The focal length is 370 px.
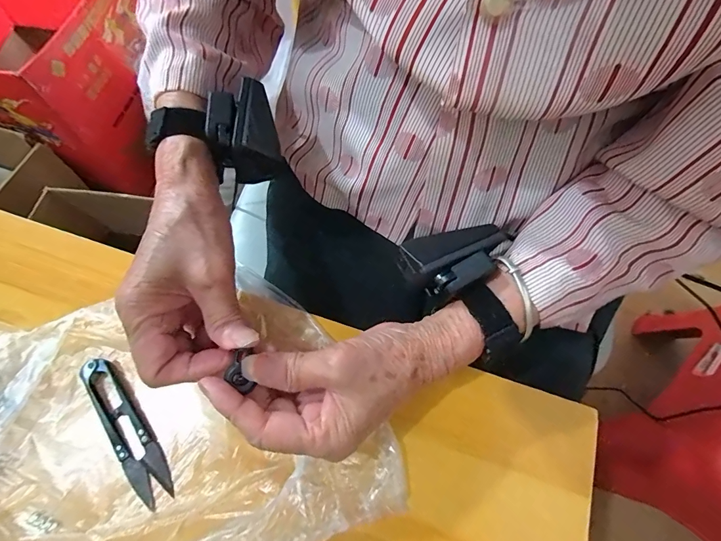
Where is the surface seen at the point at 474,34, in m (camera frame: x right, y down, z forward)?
(0.052, -0.107, 0.170)

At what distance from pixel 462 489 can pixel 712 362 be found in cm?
48.5

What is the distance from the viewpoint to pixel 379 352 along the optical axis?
0.207m

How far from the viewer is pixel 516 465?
0.788ft

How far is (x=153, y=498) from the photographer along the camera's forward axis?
0.756 feet

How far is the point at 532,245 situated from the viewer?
0.243 meters

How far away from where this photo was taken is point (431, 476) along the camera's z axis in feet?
0.781

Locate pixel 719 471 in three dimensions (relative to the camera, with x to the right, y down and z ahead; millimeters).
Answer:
(413, 232, 429)

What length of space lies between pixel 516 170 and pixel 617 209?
6.4 centimetres

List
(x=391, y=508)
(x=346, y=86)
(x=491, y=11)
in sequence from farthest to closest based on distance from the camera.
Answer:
(x=346, y=86), (x=391, y=508), (x=491, y=11)

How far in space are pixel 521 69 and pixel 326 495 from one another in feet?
0.830

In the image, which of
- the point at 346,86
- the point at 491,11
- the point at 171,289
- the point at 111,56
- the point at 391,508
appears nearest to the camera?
the point at 491,11

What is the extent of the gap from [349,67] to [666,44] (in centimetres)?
17.6

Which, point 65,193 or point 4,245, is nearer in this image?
point 4,245

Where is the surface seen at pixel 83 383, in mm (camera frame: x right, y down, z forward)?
(-186, 76, 250)

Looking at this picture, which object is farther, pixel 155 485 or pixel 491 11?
pixel 155 485

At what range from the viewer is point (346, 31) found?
0.858ft

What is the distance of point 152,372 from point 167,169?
0.381ft

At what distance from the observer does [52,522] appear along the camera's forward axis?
0.731 ft

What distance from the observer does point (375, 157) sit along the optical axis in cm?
27.0

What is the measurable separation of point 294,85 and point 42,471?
321mm

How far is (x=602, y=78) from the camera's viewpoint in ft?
0.541
